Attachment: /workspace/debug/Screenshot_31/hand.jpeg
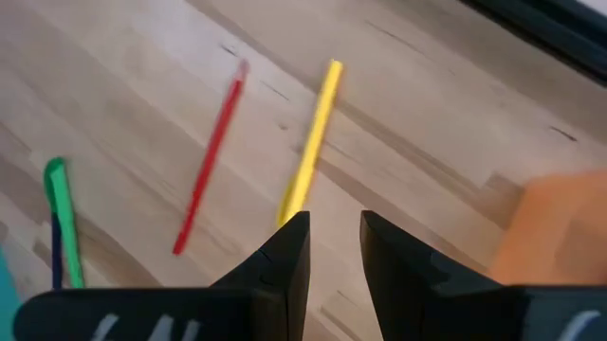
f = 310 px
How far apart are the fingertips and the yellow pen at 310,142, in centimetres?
about 12.0 centimetres
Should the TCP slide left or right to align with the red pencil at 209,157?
left
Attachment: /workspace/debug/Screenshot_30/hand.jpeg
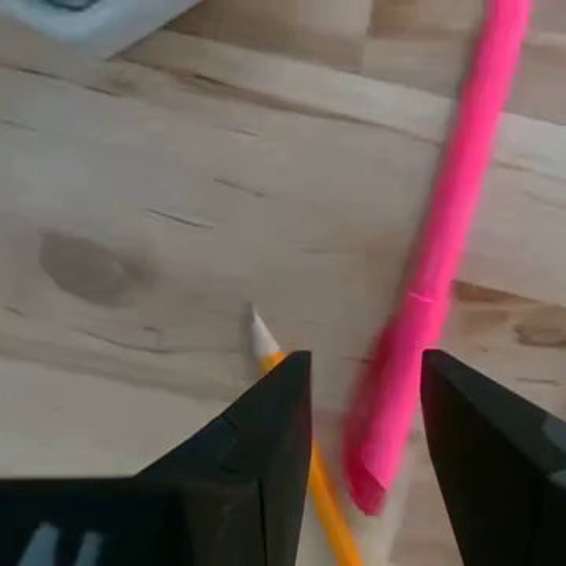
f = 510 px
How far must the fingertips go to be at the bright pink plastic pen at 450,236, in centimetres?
about 4.4 centimetres
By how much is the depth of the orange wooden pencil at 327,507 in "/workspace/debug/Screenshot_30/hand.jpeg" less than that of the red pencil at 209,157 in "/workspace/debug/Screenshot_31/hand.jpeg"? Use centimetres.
10.5 centimetres
